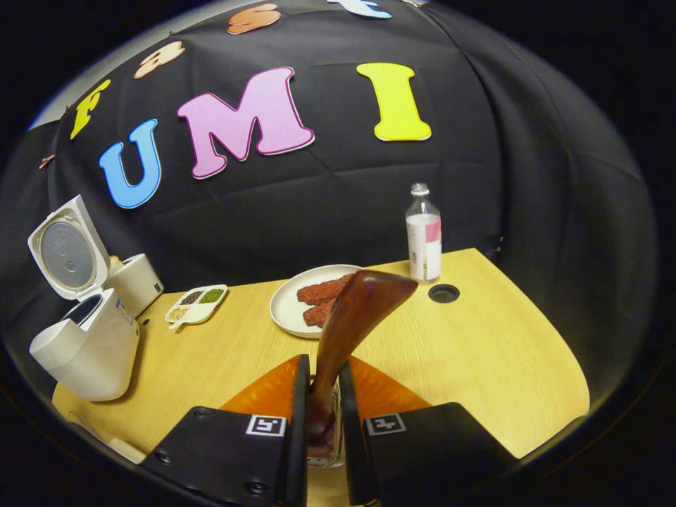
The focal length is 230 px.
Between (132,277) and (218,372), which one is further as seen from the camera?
(132,277)

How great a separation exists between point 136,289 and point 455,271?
0.826m

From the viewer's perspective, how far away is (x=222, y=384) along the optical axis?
241 millimetres

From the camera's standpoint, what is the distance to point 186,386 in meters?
0.230

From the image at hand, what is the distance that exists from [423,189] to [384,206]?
24.2 cm

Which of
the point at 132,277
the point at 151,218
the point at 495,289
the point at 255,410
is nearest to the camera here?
the point at 255,410

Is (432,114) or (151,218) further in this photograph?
(151,218)

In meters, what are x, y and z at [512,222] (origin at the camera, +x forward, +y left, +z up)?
(0.552, -0.556, 0.114)

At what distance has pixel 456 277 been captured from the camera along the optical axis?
38.0cm

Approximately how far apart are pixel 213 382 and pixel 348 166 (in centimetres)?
57.4

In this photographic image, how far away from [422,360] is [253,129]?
63.9 centimetres

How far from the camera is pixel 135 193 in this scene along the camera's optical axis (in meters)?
0.487

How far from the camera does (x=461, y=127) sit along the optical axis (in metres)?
0.464

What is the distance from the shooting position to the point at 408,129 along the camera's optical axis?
0.474m

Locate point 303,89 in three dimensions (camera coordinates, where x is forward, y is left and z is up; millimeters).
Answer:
(417, 76, 470)

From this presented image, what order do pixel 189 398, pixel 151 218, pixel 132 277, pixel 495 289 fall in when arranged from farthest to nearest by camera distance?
pixel 151 218
pixel 132 277
pixel 495 289
pixel 189 398

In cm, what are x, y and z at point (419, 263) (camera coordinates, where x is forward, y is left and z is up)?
(36.4, -13.7, -1.9)

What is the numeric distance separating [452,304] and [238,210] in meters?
0.555

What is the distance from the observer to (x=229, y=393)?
0.223 metres

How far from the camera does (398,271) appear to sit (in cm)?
44.4

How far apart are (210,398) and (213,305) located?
26.8 centimetres

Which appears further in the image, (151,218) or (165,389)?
(151,218)

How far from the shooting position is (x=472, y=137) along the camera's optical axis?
475mm
